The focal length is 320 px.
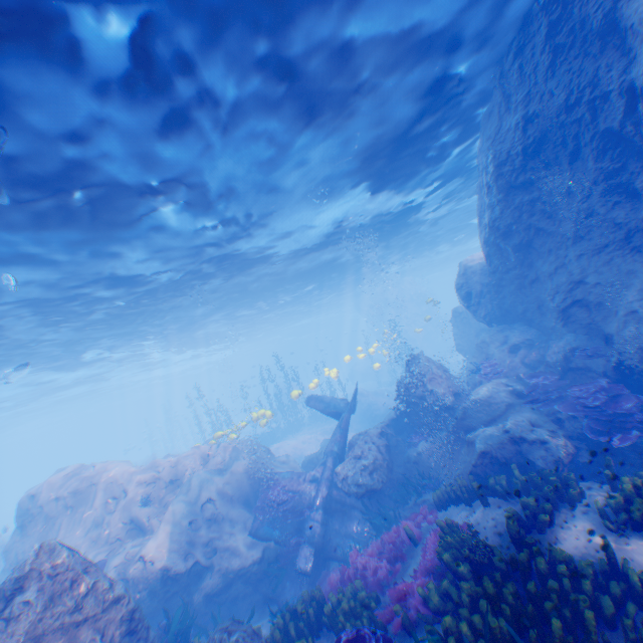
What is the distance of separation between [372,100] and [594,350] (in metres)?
10.0

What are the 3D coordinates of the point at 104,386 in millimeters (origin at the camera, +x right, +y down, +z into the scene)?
(-31104, 9310, 46188)

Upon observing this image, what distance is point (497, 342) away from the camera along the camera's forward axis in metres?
14.9

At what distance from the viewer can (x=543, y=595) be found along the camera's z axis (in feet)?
16.2

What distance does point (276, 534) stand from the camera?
12094mm

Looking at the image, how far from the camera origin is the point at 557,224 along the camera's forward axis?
10344 mm

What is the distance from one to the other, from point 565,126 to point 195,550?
17691mm

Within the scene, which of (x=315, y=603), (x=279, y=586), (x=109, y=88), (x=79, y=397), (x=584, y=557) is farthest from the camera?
(x=79, y=397)

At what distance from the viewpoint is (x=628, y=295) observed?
8719 mm

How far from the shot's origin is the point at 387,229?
69.8ft

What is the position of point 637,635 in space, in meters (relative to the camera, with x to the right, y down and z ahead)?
(4.37, 4.34, 4.44)

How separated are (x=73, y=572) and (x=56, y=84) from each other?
32.1ft

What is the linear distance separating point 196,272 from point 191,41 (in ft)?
39.1

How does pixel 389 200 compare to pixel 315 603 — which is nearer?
pixel 315 603

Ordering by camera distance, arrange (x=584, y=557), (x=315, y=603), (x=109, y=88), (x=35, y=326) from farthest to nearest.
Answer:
(x=35, y=326) → (x=315, y=603) → (x=109, y=88) → (x=584, y=557)

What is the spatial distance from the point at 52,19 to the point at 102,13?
0.72 m

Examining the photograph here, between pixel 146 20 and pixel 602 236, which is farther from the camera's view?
pixel 602 236

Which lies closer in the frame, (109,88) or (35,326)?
(109,88)

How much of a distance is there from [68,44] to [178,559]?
13.8 metres

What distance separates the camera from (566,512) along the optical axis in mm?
6781

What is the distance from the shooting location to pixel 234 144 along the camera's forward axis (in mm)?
8758

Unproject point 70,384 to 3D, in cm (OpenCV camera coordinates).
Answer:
(-2731, 684, 3503)

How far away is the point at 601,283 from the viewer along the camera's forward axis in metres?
9.59
